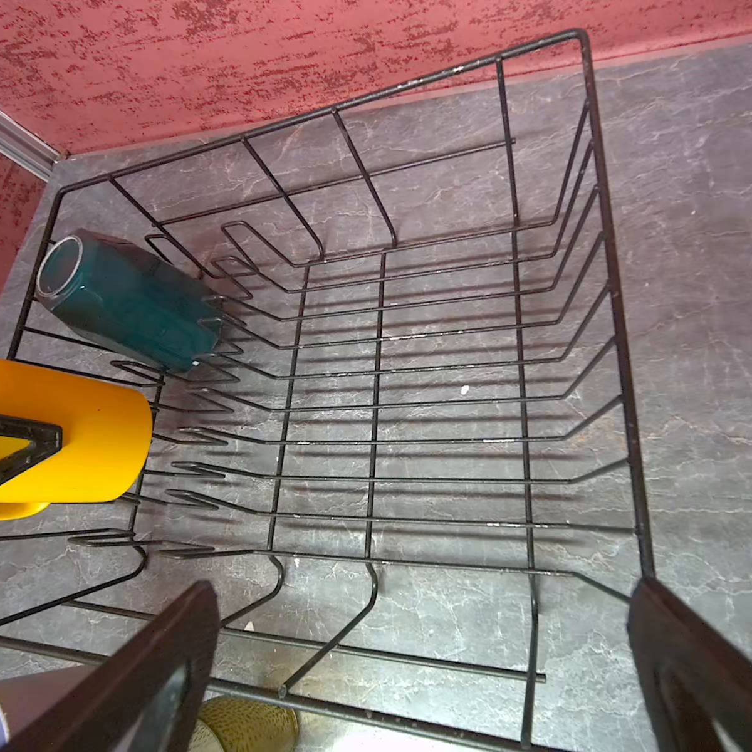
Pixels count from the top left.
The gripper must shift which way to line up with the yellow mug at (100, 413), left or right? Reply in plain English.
To grasp the yellow mug at (100, 413), the jaws have to slide left.
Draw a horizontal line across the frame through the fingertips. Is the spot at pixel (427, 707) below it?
Yes.
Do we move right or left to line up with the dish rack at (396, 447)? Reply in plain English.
Relative to my fingers, the dish rack at (396, 447) is on my left.
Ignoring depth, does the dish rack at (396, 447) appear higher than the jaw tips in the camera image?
Yes.
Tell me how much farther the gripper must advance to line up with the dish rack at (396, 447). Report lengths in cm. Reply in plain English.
Along where the gripper points, the separation between its tips and the dish rack at (396, 447) is 20.9 cm.
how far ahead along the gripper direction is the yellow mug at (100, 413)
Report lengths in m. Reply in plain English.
Depth-wise, along the approach, the yellow mug at (100, 413) lies in front of the fingers by 0.179 m.
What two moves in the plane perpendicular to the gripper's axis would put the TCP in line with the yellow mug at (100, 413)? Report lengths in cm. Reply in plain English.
To line the gripper up with the yellow mug at (100, 413) in its own frame, it should move 21.8 cm to the left and 6.6 cm down.
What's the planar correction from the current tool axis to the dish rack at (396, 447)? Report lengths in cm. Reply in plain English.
Aligning the claw with the dish rack at (396, 447) in the tool frame takes 1.8 cm to the left and 11.3 cm down.
